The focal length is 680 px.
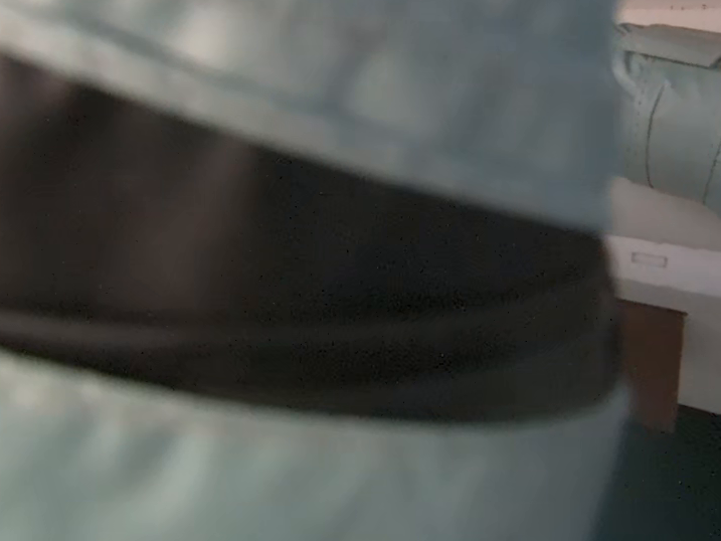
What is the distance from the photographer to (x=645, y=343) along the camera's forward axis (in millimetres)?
252

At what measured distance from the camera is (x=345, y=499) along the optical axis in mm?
55

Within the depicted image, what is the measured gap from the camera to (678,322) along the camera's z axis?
0.249 meters

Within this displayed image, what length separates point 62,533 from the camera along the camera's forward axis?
0.157ft

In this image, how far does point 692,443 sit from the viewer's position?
352 mm
